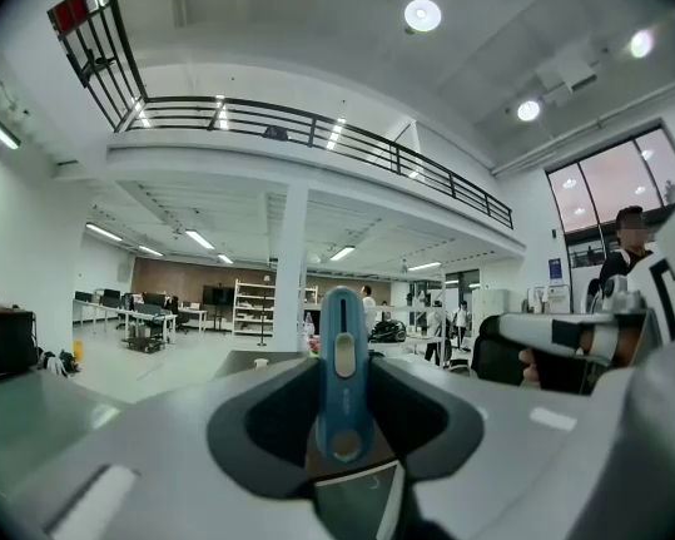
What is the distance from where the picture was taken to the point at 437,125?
10.217 feet

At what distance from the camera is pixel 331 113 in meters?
4.104

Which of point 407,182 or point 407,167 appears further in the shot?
point 407,167

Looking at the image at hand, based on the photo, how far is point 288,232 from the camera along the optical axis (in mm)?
1708

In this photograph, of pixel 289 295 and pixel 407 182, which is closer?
pixel 289 295

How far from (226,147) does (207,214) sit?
1.964 meters

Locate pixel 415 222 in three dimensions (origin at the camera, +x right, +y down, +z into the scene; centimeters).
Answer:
(106.9, -66.3, 245.7)

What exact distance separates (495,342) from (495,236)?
3129 mm

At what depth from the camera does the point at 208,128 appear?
1.714 m

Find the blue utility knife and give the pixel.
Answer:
[341, 370]

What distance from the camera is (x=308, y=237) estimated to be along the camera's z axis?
4.038 metres

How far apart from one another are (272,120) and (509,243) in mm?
4962

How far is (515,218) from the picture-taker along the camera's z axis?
385.9cm

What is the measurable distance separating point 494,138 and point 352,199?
5.263m

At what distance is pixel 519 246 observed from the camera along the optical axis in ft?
11.444

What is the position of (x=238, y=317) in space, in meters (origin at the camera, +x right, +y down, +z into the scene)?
(-3.275, 1.563, 5.784)

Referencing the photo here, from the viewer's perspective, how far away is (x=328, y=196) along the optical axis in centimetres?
196.3

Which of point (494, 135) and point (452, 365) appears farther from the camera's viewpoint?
point (494, 135)
